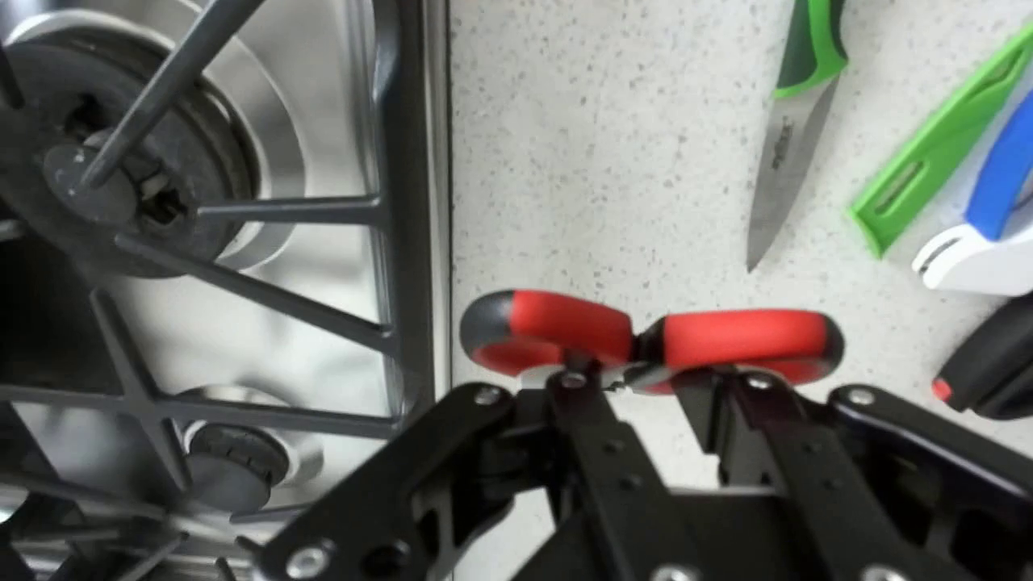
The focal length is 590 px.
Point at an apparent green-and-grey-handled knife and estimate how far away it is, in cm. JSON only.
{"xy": [816, 55], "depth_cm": 21.3}
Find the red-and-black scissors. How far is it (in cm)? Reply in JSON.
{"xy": [525, 328], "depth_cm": 13.9}
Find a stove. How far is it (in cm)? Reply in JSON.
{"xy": [223, 140], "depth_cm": 26.5}
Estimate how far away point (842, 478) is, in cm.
9.0
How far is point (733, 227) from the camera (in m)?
0.268
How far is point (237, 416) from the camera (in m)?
0.307
